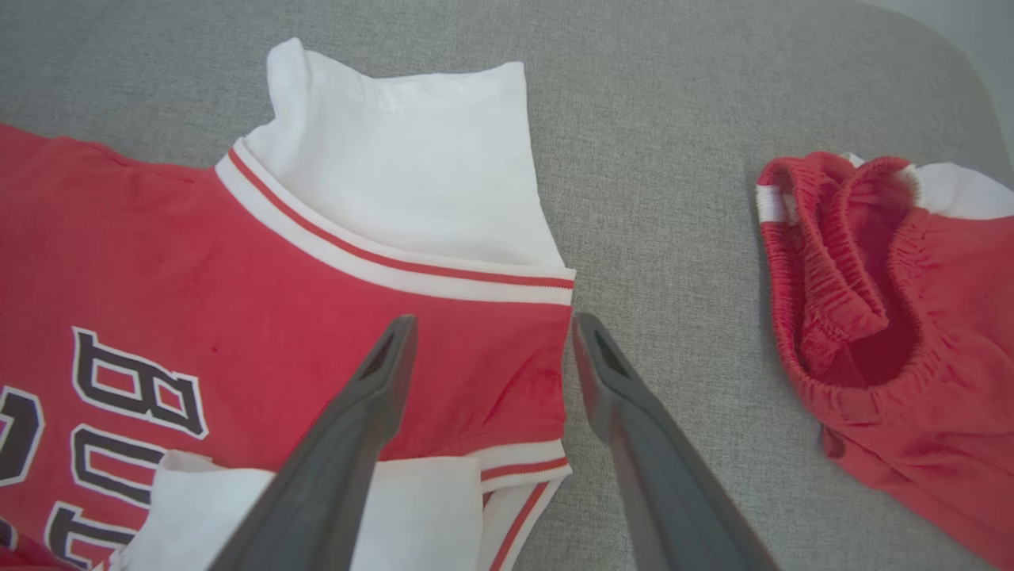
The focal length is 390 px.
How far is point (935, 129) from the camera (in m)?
0.227
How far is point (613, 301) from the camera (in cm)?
17.2
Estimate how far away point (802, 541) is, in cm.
16.0
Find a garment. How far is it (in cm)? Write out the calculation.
Location: (889, 232)
Endpoints: (885, 157), (885, 490)
Apparent size = 490 - 157 = 333 px
Physical size: about 14.0 cm
Distance from the camera = focal length * physical size / apparent size = 390 * 14.0 / 333 = 16.4 cm
